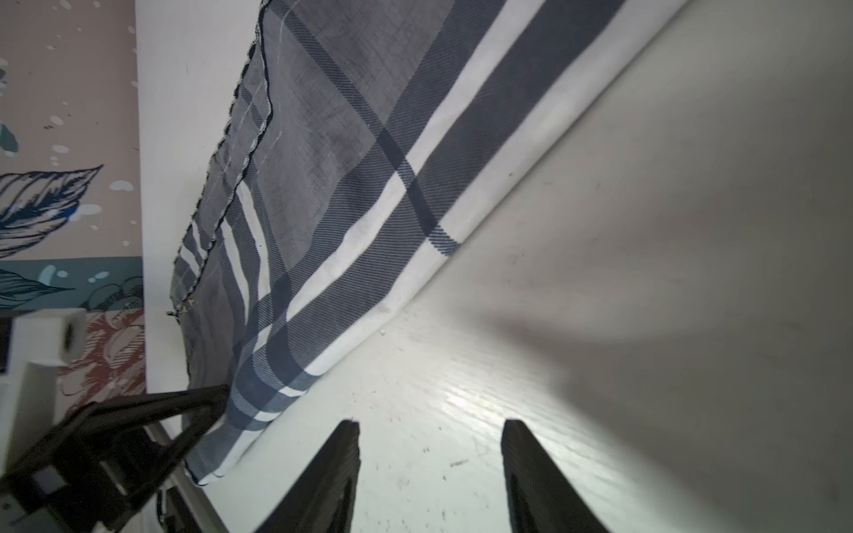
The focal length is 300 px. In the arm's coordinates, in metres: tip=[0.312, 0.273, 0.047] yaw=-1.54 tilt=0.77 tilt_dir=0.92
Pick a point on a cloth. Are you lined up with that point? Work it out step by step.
Cloth: pixel (401, 106)
Where the gripper would land if lowered straight down: (478, 396)
Gap right in the image ≈ -0.032 m
Gap up in the image ≈ 0.116 m
Image right, in the arm's axes = (cos(yaw), sin(yaw)) = (cos(-1.54), sin(-1.54)) = (0.031, -1.000)
Image up, in the arm's axes = (-sin(yaw), cos(yaw)) = (1.000, 0.031)
Move = gap right × image right + gap up × image up = -0.032 × (0.031, -1.000) + 0.116 × (1.000, 0.031) = (0.115, 0.036) m
Target = tip + move = (0.312, 0.273) + (0.115, 0.036) = (0.427, 0.309) m
Length of the move = √(0.115² + 0.036²) = 0.121 m
Lined up (within 0.02 m)? 0.121 ≥ 0.02, so no
